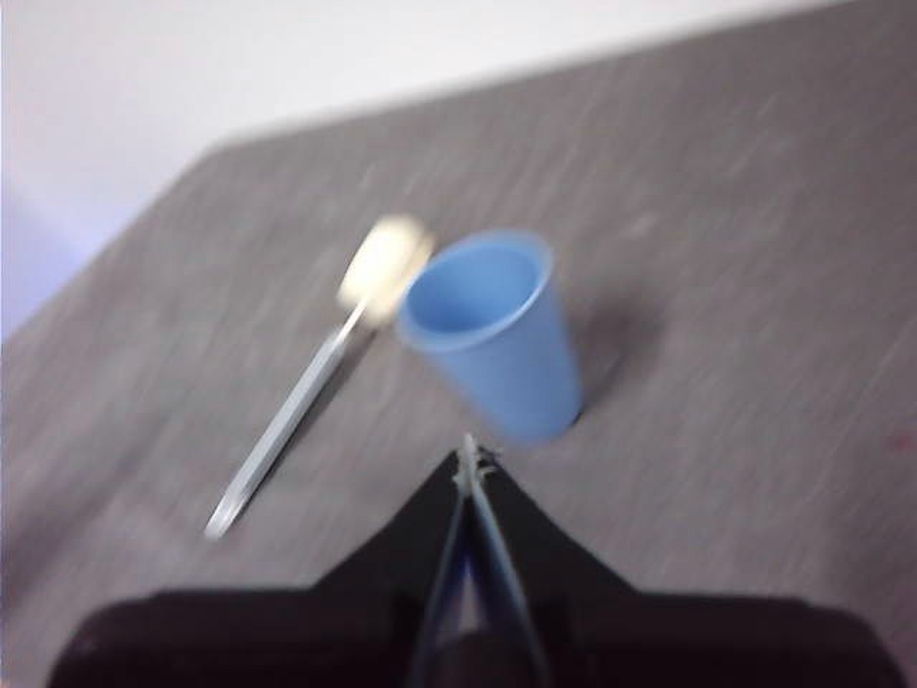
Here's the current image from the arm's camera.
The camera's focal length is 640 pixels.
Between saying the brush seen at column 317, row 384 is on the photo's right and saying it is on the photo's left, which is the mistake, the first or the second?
The first.
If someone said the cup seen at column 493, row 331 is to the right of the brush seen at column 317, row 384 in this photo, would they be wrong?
No.
